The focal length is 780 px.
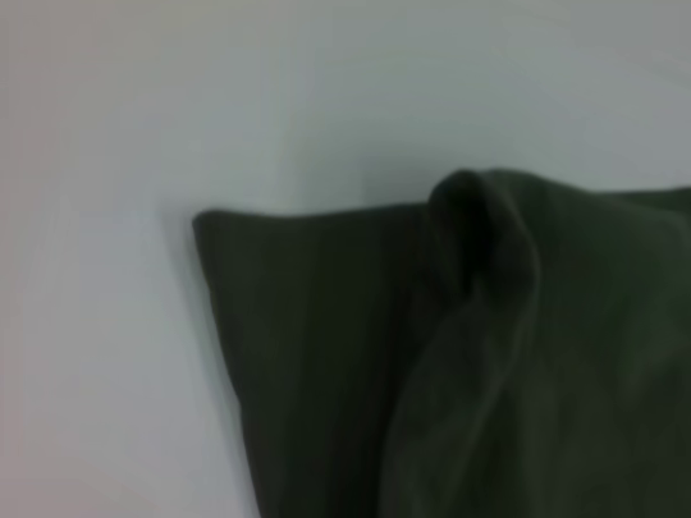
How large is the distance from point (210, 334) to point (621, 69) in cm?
29.1

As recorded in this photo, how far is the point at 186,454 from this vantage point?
23.3cm

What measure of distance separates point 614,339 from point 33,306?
22.4 cm

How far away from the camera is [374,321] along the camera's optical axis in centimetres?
28.0

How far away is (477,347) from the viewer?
25.1 cm

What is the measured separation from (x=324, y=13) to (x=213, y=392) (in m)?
0.181

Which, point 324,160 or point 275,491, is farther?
point 324,160

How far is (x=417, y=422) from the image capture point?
9.48 inches

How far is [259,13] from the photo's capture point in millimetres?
324

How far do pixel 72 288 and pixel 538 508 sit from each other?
0.163 m

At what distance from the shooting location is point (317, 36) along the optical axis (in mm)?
335

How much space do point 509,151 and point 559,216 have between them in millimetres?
57

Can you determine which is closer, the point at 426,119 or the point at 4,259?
the point at 4,259

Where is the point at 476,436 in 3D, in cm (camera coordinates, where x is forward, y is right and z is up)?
(24.6, 4.1, -5.6)

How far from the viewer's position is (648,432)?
12.55 inches

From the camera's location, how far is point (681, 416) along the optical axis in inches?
13.15

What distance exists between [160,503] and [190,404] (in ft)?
0.100

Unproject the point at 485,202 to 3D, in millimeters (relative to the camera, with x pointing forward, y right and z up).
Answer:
(278, 49, 20)

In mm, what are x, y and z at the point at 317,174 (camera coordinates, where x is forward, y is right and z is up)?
(303, -11, 33)

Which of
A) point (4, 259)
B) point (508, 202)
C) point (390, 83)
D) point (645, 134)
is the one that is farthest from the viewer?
point (645, 134)

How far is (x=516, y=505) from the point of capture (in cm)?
24.7

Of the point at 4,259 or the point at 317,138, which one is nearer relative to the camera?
the point at 4,259

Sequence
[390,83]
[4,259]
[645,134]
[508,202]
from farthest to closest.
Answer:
[645,134]
[390,83]
[508,202]
[4,259]
